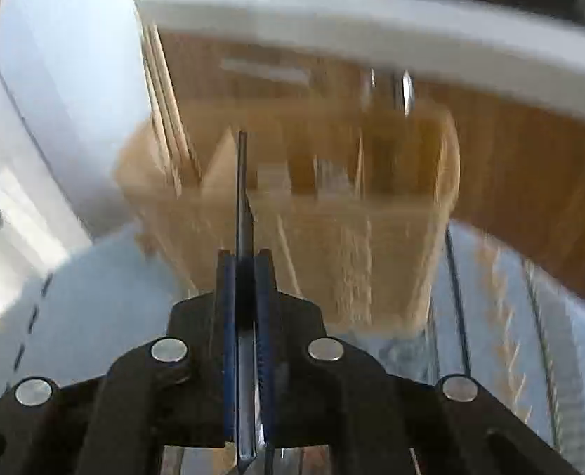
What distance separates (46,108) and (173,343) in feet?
1.801

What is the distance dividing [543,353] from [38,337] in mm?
410

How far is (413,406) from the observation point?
8.2cm

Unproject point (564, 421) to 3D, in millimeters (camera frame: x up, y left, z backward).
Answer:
(-133, -186, -234)

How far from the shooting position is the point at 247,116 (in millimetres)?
254

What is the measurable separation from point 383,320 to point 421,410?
8.20 inches

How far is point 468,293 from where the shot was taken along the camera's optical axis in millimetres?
309

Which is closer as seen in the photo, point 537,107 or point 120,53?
point 537,107

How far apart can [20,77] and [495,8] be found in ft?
1.884

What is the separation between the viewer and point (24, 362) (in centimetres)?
32.3

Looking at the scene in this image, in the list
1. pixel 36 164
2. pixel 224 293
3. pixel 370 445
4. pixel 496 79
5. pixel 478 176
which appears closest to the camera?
pixel 370 445

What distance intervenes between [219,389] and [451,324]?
0.831 feet

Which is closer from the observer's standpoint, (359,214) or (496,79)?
(359,214)

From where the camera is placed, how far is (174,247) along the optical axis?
0.260 meters

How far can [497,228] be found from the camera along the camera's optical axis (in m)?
0.506

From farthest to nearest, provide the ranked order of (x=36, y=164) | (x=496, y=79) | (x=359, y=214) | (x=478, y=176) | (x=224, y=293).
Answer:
(x=36, y=164) → (x=478, y=176) → (x=496, y=79) → (x=359, y=214) → (x=224, y=293)

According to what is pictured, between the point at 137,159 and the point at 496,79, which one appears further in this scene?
the point at 496,79

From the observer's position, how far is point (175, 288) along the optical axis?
35.7 cm

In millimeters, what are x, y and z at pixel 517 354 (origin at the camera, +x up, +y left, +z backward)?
(-88, -159, -272)

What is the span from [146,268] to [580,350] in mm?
364

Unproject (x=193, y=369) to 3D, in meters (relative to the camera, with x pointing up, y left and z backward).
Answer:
(-0.028, 0.019, -0.085)

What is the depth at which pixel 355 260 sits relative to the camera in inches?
9.05

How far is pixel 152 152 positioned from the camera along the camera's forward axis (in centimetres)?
25.7
